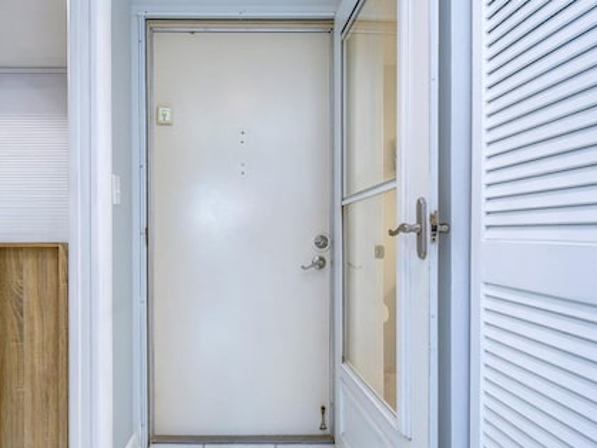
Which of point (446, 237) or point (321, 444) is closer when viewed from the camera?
point (446, 237)

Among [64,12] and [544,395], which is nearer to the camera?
[544,395]

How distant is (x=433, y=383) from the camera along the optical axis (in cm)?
119

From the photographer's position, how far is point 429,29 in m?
1.19

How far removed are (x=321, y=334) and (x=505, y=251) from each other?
157 cm

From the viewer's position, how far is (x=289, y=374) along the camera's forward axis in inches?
95.4

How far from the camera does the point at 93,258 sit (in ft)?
5.65

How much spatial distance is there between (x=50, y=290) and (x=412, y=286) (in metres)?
1.33

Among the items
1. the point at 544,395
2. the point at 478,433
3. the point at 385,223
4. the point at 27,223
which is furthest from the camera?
the point at 27,223

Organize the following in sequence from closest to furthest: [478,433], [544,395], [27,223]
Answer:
[544,395], [478,433], [27,223]

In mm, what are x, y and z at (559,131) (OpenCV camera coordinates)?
(449, -160, 860)

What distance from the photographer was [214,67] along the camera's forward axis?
7.84ft

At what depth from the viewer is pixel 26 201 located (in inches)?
120

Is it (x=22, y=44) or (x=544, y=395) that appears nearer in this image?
(x=544, y=395)

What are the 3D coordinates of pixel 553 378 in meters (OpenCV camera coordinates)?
(0.44, 0.27, 0.87)

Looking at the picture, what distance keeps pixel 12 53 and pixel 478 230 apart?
305cm

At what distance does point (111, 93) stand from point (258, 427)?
1.77 metres

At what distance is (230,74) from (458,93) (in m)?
1.49

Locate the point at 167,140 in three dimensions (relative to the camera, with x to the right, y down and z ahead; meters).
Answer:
(-0.68, -0.43, 2.35)

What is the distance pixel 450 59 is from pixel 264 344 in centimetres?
169

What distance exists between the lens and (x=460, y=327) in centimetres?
119

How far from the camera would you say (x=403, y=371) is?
4.32 feet

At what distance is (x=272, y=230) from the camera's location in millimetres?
2423
